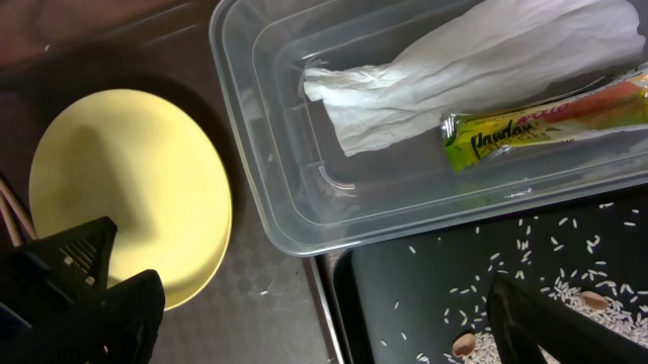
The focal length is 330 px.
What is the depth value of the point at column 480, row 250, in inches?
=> 9.7 in.
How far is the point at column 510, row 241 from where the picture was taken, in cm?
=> 24.2 cm.
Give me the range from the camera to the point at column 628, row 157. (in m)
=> 0.206 m.
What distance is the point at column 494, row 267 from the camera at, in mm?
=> 246 mm.
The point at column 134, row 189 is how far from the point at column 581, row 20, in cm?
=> 35.4 cm.
